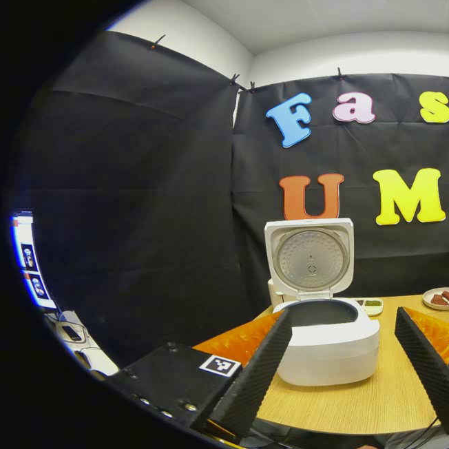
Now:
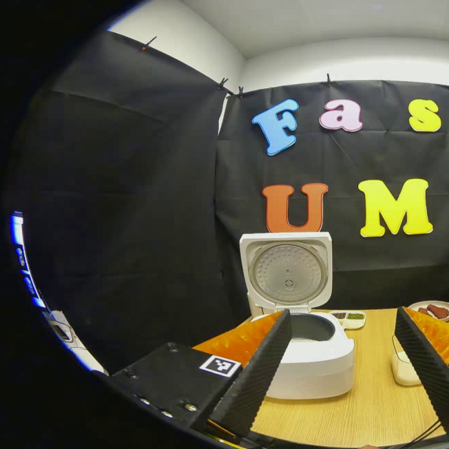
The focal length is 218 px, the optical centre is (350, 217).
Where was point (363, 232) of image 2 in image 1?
[378, 220]
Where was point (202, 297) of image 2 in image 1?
[221, 288]
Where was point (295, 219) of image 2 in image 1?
[312, 208]
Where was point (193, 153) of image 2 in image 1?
[209, 147]
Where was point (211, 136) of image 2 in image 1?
[226, 130]
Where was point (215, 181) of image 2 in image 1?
[231, 174]
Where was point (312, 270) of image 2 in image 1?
[335, 255]
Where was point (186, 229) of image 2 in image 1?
[204, 221]
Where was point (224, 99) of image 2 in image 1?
[236, 94]
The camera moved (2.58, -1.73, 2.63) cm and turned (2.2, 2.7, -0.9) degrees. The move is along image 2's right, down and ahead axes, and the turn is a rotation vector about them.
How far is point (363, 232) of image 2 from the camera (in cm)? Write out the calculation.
Match in image 1: (378, 220)
Lens distortion: small
Without the rotation = (378, 220) rotated by (-2.2, -2.7, 0.9) degrees = (368, 229)
Shift in x = 368 - 363 = 5 px, too small to triangulate
Estimated depth ≈ 98.6 cm
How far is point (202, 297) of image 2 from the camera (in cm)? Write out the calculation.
Match in image 1: (221, 288)
Lens distortion: too large to triangulate
Estimated depth ≈ 75.0 cm
